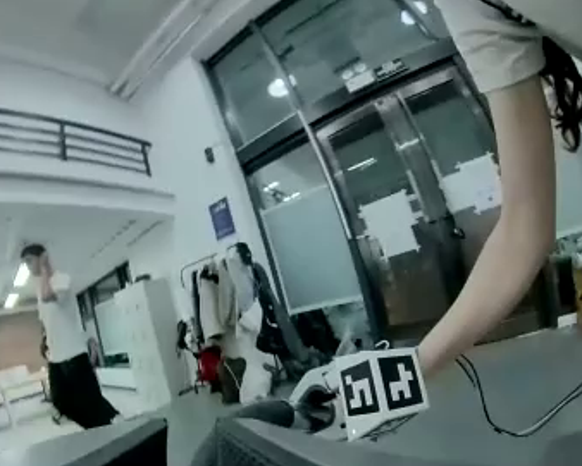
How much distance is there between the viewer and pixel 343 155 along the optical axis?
2.977 m

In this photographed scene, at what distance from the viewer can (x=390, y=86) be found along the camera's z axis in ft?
9.115

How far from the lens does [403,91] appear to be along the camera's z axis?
2745mm

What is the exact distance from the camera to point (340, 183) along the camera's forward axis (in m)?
2.986

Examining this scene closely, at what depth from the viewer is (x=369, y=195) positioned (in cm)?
287.0

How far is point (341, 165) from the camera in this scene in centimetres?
298.2

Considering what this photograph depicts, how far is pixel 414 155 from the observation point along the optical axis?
2713mm
